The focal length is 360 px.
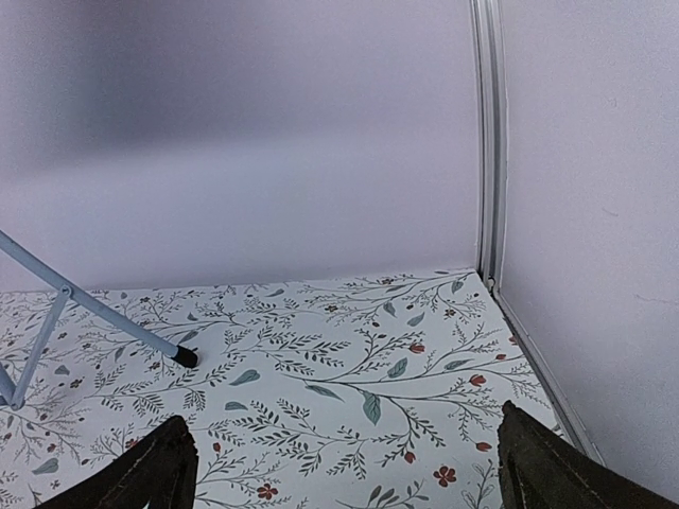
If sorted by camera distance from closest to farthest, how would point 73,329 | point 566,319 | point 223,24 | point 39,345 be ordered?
1. point 39,345
2. point 566,319
3. point 223,24
4. point 73,329

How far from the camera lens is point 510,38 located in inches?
13.81

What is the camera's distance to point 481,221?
0.489 m

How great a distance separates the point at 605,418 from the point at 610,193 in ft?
0.620

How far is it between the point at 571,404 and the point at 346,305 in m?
0.283

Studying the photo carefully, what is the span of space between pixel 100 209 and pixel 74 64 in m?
0.243

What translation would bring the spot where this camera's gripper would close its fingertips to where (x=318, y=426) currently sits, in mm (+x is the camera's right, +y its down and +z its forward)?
(-19, 91, 180)

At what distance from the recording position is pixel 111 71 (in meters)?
0.413

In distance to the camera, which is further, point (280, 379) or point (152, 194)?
point (152, 194)

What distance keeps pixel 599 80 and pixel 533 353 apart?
294mm

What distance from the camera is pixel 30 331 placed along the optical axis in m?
0.431

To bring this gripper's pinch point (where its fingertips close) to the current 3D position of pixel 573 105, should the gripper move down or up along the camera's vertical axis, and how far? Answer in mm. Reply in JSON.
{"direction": "up", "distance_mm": 185}

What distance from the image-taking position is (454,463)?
0.224 meters

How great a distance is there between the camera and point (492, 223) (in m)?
0.473

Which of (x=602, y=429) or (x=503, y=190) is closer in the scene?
(x=602, y=429)

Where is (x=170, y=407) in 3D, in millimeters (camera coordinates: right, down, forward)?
(-163, 149, 298)

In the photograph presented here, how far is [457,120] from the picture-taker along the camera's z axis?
0.443 meters

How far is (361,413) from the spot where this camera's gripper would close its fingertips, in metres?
0.209

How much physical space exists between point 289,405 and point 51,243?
0.564 m

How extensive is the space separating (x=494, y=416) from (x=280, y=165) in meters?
0.388

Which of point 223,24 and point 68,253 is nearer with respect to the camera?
point 223,24

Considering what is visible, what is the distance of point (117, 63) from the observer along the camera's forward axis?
40.9 centimetres

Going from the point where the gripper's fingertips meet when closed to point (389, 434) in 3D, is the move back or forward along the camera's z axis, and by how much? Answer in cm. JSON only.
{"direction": "forward", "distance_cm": 16.5}

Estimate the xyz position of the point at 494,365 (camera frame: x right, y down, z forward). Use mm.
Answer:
(146, 107, 312)

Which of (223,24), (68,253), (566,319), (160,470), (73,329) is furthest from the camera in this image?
(68,253)

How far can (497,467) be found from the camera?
0.698 ft

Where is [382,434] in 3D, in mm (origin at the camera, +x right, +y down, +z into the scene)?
(33, 144, 260)
